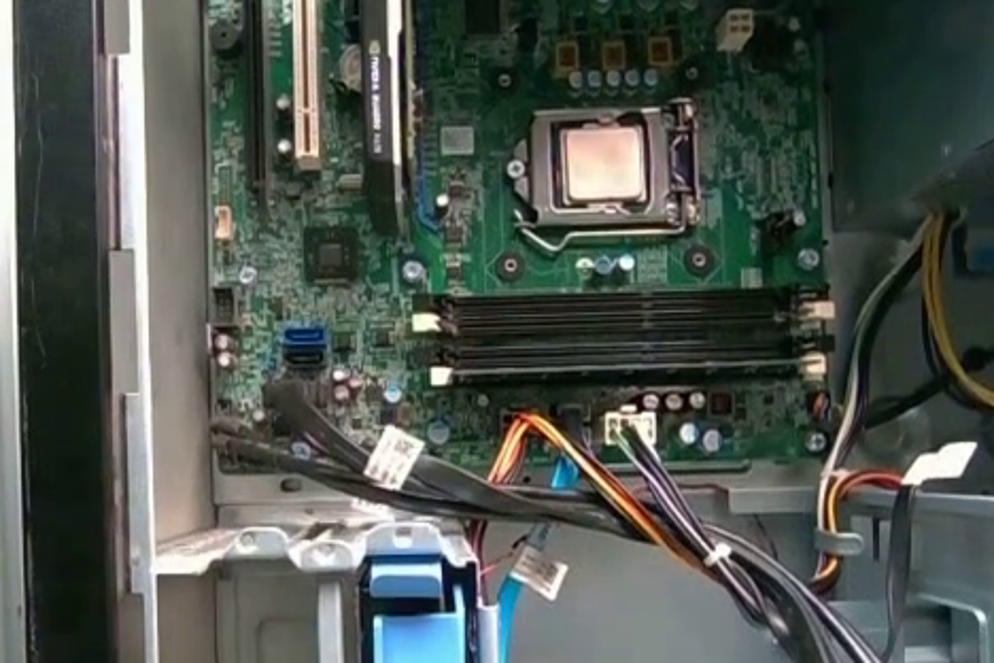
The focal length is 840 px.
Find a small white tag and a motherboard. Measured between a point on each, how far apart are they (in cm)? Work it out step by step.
Small white tag: at (538, 572), depth ≈ 29.6 cm
Motherboard: at (515, 162), depth ≈ 33.3 cm
Offset in the image plane ≈ 15.7 cm
Depth offset = 33.3 - 29.6 = 3.7 cm
Straight-line distance = sqrt(offset in the image plane^2 + depth offset^2) = sqrt(15.7^2 + 3.7^2) = 16.1 cm
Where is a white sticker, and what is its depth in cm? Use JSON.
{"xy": [391, 460], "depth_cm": 26.6}
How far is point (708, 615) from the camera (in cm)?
35.2
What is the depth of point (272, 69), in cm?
33.5
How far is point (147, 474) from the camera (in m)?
0.188
